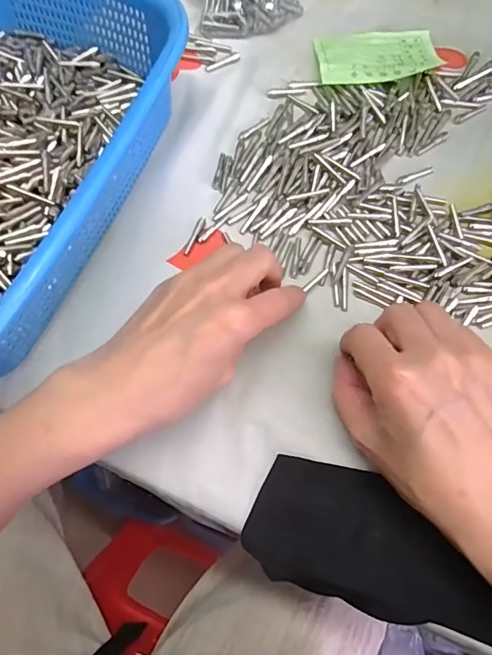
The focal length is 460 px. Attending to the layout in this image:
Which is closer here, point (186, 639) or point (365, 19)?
point (365, 19)

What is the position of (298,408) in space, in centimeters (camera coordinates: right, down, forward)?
(3.1, 4.8, 27.4)

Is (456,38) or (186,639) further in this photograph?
(186,639)

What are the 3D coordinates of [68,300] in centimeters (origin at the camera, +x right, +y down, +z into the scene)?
(-11.3, -1.8, 29.5)

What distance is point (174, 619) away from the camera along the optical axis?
1.564ft

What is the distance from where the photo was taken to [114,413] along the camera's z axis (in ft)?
0.705

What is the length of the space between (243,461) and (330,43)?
0.322 m

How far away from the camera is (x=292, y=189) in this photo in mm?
319

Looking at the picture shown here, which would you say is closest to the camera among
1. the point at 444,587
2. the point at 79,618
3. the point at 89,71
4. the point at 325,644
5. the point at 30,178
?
the point at 444,587

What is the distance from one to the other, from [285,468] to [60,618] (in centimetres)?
32.3

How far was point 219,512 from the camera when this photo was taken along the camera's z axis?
0.257 metres

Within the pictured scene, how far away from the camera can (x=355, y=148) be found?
33.0 cm

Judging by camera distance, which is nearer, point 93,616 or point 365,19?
point 365,19

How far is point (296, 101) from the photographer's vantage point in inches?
13.73

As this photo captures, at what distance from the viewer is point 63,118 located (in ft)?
1.045

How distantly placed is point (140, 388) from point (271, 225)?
0.494 ft

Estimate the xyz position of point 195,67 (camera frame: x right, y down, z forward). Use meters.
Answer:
(-0.039, -0.202, 0.359)

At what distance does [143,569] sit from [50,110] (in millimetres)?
580

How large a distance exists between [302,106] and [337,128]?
0.037m

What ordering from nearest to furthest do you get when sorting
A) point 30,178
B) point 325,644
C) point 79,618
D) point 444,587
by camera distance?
1. point 444,587
2. point 30,178
3. point 325,644
4. point 79,618

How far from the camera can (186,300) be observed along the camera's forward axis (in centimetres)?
23.2

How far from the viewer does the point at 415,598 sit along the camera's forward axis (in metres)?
0.240

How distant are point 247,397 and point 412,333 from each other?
4.03 inches
